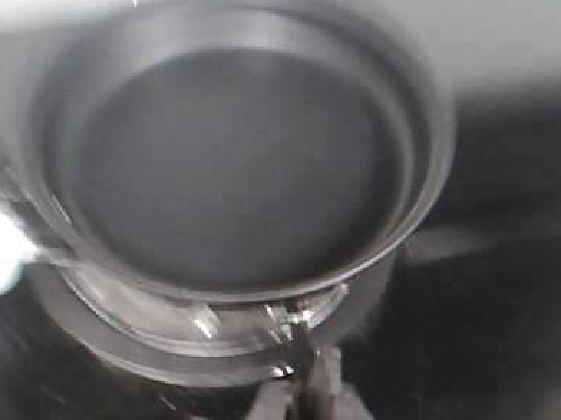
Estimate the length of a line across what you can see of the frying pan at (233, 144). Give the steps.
Physical span: about 16.8 cm
Opposite edges: (15, 134), (450, 156)
Apparent span = sqrt((450 - 15)^2 + (156 - 134)^2) = 436 px
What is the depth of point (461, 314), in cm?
34.0
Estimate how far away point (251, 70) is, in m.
0.333
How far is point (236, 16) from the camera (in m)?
0.331
